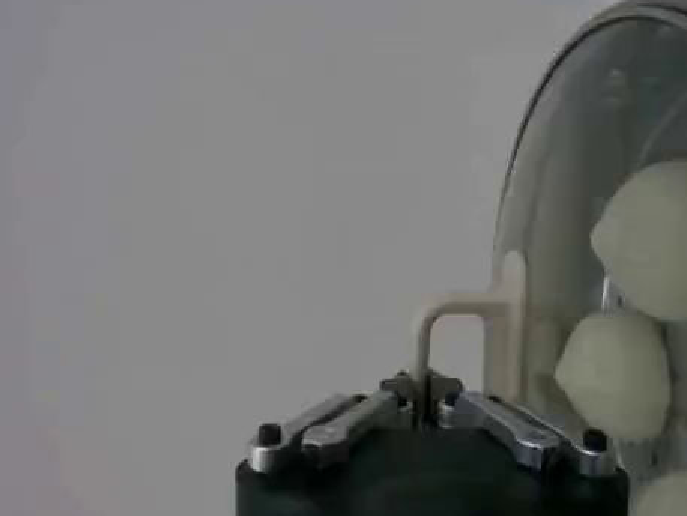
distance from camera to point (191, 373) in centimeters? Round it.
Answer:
58 centimetres or so.
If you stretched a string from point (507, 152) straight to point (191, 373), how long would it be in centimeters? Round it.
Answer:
Around 42 centimetres, point to point.
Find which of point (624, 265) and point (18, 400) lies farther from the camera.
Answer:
Farther: point (18, 400)
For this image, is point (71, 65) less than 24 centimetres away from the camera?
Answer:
no
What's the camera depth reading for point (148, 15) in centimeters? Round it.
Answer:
I'd estimate 52 centimetres.
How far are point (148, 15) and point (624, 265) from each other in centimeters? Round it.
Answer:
Roughly 50 centimetres in a straight line.
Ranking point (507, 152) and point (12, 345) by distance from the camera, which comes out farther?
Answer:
It's point (12, 345).
